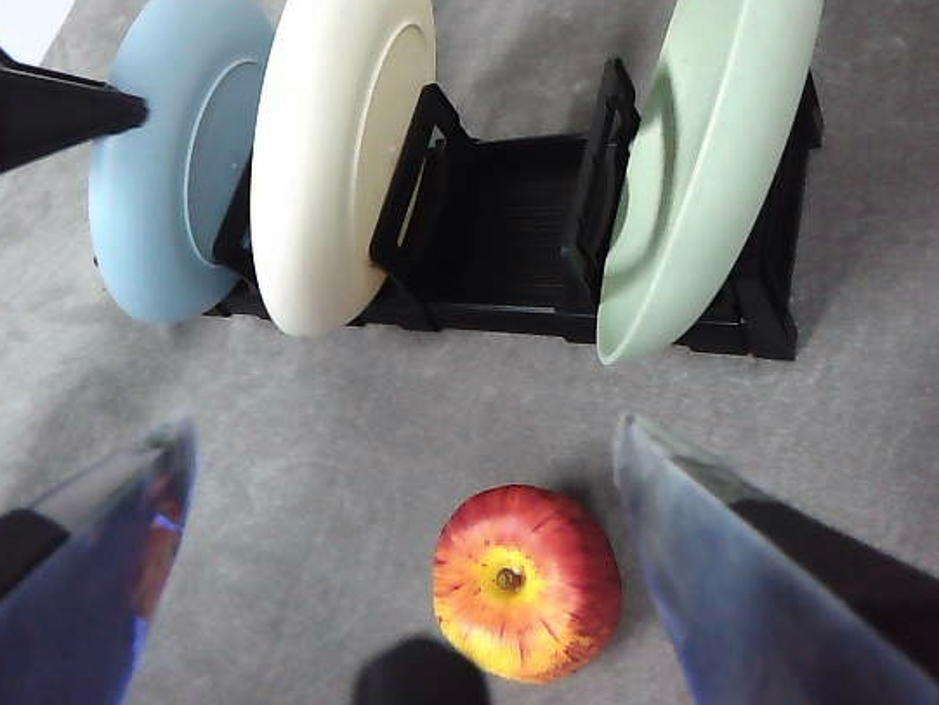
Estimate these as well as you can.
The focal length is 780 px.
Along the approach direction, how far must the gripper still advance to reach the blue plate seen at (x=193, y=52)? Tell me briefly.
=> Looks like 30.7 centimetres.
how much left or right till im lined up with the blue plate
Tell me briefly.
=> It comes to 11.1 centimetres to the left.
How far to the left or right of where the gripper is pointing is the apple? Tell me briefly.
=> Roughly 4.3 centimetres to the right.
What forward advance puts the fingertips level with the apple? Tell me briefly.
=> 10.8 centimetres.
